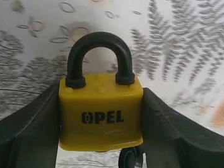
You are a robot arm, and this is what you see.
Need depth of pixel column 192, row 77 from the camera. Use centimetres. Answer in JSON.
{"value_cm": 20.5}
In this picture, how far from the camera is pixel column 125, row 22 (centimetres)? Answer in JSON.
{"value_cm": 14.6}
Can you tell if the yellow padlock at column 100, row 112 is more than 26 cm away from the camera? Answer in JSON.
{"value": false}
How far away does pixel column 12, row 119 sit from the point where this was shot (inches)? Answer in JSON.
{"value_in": 3.7}
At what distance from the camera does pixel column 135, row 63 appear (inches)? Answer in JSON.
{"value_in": 6.6}
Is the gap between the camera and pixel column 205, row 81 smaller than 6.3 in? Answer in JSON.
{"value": false}
